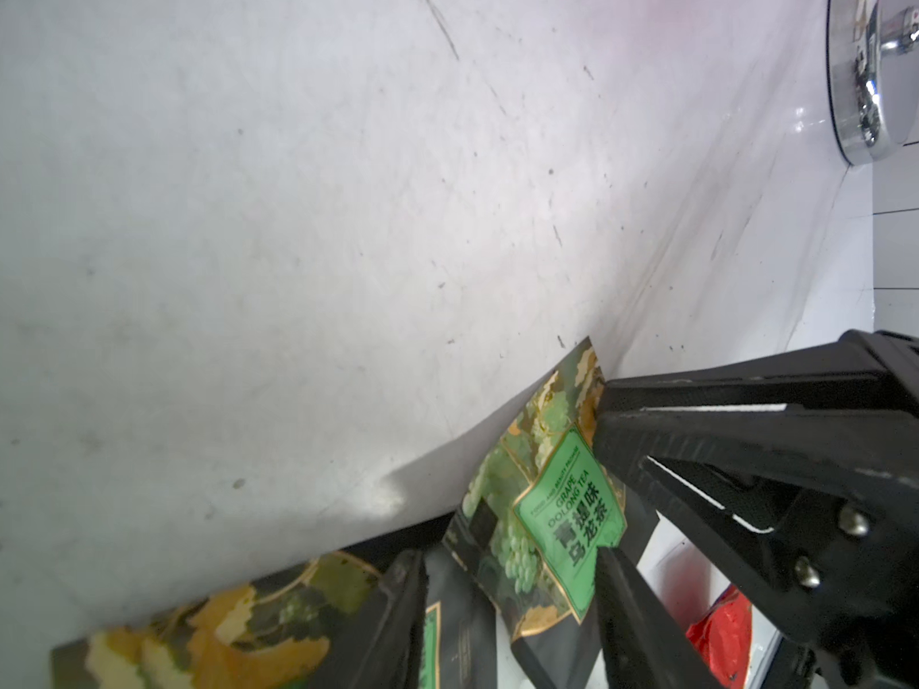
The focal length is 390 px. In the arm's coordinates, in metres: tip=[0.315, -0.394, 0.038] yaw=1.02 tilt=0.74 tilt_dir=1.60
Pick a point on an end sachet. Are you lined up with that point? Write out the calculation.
End sachet: pixel (551, 525)
Going straight down, the gripper lands at: (471, 540)
Error right in the image ~ 0.022 m
Error up in the image ~ 0.000 m
Image right, in the arm's axes = (cos(yaw), sin(yaw)) = (cos(1.02), sin(1.02)) = (0.523, 0.852)
Image up, in the arm's axes = (-sin(yaw), cos(yaw)) = (-0.852, 0.523)
Move = error right * image right + error up * image up = 0.022 * (0.523, 0.852) + 0.000 * (-0.852, 0.523) = (0.012, 0.019) m
New position = tip + move = (0.315, -0.394) + (0.012, 0.019) = (0.327, -0.375) m
Distance to move = sqrt(0.012**2 + 0.019**2) = 0.022 m
Lined up (within 0.02 m)? 0.022 >= 0.02, so no
